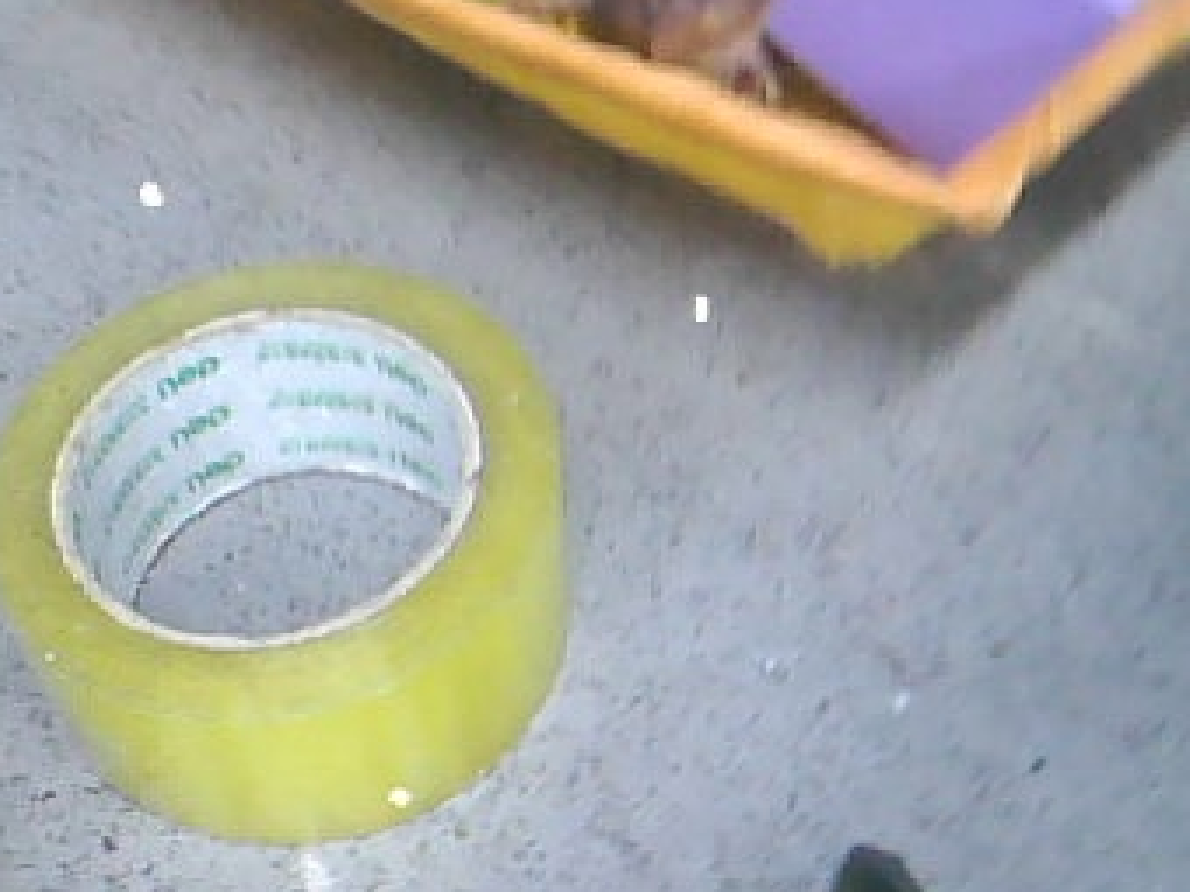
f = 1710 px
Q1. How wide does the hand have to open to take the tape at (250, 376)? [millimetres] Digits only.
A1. 105

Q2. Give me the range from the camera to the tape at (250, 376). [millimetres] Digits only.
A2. 356

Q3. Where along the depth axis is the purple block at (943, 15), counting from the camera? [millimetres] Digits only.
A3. 359

